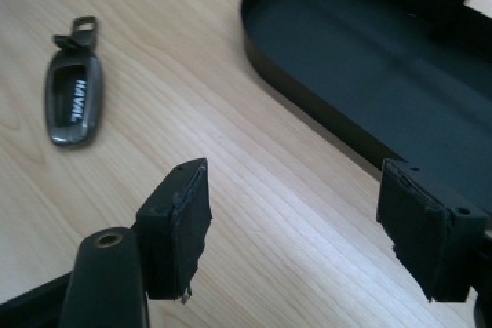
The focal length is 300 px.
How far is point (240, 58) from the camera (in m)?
0.26
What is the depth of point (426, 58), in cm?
26.0
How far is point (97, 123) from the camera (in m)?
0.23
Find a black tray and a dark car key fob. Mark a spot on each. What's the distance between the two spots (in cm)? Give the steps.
Black tray: pixel (427, 84), depth ≈ 24.8 cm
Dark car key fob: pixel (75, 73), depth ≈ 23.0 cm
Gap across the image ≈ 28.2 cm
Depth gap = 24.8 − 23.0 = 1.8 cm
Straight-line distance = √(gap across the image² + depth gap²) = √(28.2² + 1.8²) = 28.3 cm
